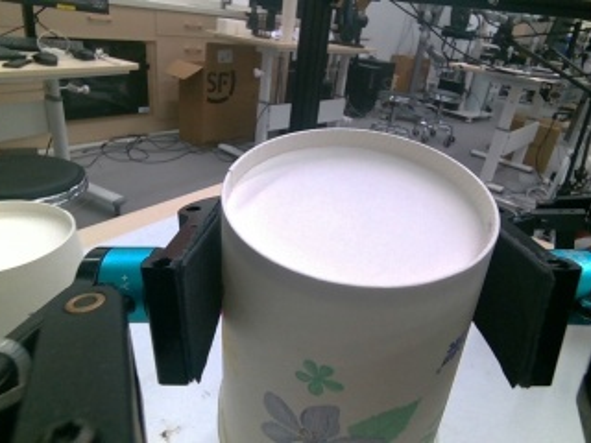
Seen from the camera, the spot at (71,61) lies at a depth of 1.45 metres.
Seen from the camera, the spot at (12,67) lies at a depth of 1.24 metres.
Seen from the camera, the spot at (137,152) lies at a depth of 2.52 metres.
